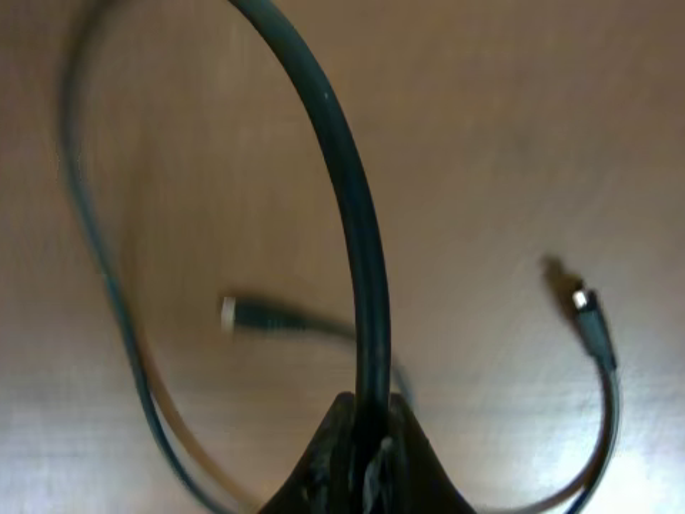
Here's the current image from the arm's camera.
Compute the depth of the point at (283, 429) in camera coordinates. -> I'd say 25.7 centimeters.
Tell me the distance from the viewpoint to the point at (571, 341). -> I'd estimate 24.0 centimeters.
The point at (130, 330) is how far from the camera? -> I'd estimate 25.4 centimeters.
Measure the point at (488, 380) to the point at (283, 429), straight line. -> Straight line: 11.5 centimeters.
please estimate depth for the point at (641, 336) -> Roughly 23.7 centimeters from the viewpoint.
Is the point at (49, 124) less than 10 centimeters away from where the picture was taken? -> no
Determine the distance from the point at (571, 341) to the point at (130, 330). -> Best guess: 23.5 centimeters.
